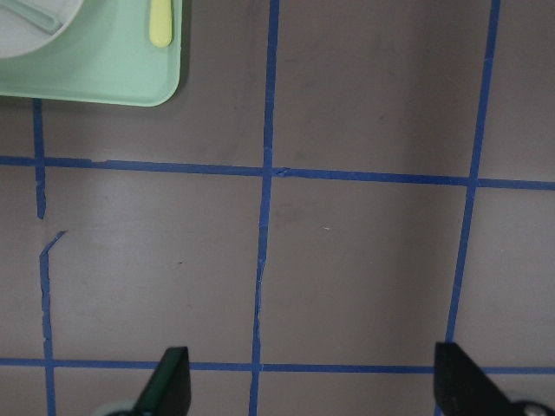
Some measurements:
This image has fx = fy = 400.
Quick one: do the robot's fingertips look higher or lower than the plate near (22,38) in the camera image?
In the camera image, the robot's fingertips appear lower than the plate near (22,38).
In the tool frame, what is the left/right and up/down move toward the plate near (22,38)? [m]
The gripper should go 0.275 m to the left and 0.204 m up.
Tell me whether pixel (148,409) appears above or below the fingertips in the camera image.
In the camera image, pixel (148,409) is below the fingertips.
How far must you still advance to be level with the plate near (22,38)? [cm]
Around 26.5 cm to go.
